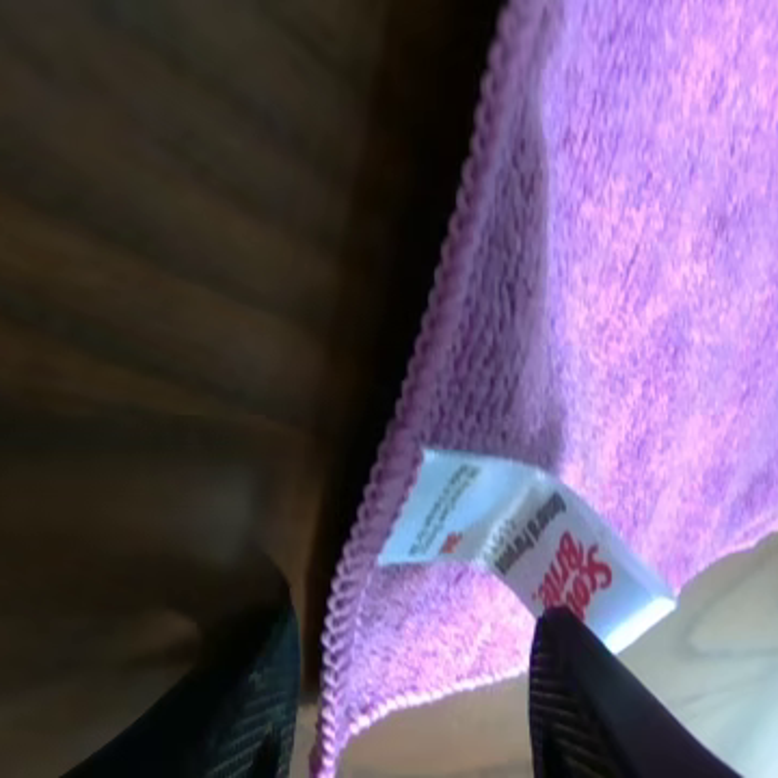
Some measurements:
(1) Taking the cloth @ (738, 150) as reference, does the tag @ (493, 517) lie to the right or left of it in the picture?
Solution: Left
(2) Would the fingertips end up short of the cloth @ (738, 150) if the gripper moved forward exactly 32 mm? True or false?
Solution: True
(3) Down or up — which way should the gripper shift in the frame to retreat from the cloth @ (738, 150)?
Solution: Down
(4) Assuming the tag @ (493, 517) stays put, should the cloth @ (738, 150) be carried down or up in the picture to reach it?
Solution: Down
